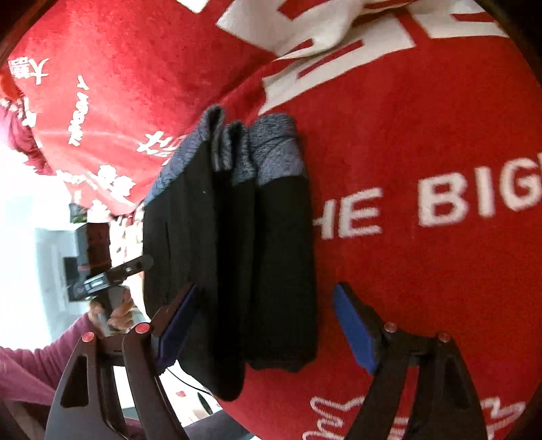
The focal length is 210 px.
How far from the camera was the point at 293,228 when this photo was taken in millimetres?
122

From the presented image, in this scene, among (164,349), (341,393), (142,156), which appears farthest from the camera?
(142,156)

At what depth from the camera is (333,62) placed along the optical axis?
0.126m

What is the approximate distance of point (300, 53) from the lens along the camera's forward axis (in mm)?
145

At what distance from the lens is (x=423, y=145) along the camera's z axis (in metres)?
0.080

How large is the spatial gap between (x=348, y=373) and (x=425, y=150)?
13.5cm

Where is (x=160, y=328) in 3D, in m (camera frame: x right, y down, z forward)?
(-0.046, 0.042, 0.073)

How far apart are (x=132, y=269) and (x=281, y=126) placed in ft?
0.836

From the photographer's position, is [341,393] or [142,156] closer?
[341,393]

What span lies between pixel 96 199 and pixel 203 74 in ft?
4.203

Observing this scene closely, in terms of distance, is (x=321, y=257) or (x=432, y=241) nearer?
(x=432, y=241)

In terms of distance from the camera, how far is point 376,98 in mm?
101

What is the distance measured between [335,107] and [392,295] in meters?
0.127

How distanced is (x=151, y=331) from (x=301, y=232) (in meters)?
0.096

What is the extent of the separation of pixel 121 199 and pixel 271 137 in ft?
2.264

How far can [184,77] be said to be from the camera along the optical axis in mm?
176

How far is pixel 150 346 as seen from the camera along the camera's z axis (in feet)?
0.213

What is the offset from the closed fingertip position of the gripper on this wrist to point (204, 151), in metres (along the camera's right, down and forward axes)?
(-0.046, -0.092, 0.007)

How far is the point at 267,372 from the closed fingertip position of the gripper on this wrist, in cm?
8.4

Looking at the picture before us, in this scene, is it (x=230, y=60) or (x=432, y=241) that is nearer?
(x=432, y=241)

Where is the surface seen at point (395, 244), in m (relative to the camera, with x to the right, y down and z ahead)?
(0.065, 0.007, 0.091)

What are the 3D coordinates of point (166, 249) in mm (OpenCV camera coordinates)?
(-111, 21, 209)

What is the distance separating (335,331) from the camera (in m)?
0.111

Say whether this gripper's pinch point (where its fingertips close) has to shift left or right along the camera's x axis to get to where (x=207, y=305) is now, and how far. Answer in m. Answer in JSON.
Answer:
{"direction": "left", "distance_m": 0.039}

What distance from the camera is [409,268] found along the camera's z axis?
8.4cm

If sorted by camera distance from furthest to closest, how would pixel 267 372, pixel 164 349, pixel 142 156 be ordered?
1. pixel 142 156
2. pixel 267 372
3. pixel 164 349

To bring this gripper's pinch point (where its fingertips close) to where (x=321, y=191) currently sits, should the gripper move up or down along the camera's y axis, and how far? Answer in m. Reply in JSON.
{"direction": "up", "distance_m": 0.061}
